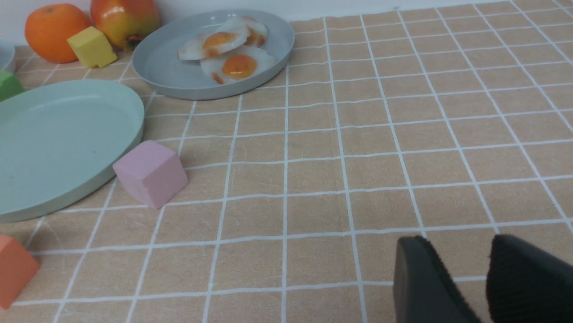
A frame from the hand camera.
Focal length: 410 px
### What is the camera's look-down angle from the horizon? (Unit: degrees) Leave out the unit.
42

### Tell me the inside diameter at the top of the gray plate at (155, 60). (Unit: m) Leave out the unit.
0.18

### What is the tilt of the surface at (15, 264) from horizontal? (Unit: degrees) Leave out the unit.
90

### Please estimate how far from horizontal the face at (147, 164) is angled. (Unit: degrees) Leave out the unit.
1

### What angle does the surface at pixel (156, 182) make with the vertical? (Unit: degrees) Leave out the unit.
1

